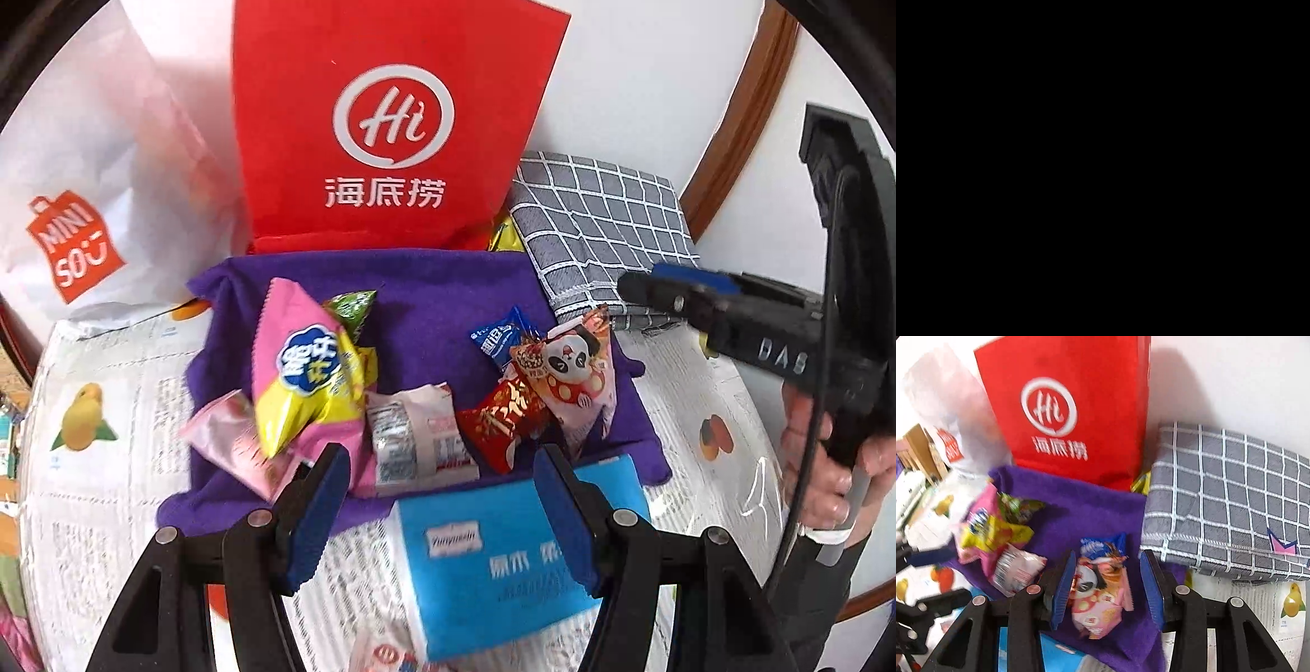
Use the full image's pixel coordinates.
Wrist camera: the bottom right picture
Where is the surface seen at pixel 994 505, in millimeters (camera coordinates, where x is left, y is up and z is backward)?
(147, -1, -223)

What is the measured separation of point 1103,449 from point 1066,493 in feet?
0.343

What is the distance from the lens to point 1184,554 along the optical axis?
0.190 m

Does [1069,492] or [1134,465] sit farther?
[1069,492]

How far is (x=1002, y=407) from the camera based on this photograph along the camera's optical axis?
22.4 centimetres

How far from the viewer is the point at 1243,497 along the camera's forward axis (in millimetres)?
222

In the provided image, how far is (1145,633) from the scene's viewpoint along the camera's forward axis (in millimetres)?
160

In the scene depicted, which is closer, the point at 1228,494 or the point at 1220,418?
the point at 1228,494

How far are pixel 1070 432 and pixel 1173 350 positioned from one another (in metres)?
0.209

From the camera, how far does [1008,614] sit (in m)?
0.061

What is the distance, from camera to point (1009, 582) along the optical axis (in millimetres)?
204

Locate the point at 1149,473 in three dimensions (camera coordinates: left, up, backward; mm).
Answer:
(-70, 47, -273)

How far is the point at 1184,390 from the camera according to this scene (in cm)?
24.6

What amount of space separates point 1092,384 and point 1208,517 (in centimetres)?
20.9

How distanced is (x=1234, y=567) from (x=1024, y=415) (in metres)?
0.340

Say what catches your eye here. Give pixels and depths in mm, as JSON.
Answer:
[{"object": "panda packet", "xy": [1101, 591], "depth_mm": 154}, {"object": "small blue packet", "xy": [1104, 546], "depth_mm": 238}]

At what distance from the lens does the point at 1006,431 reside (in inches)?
10.41

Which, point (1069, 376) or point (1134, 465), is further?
point (1134, 465)
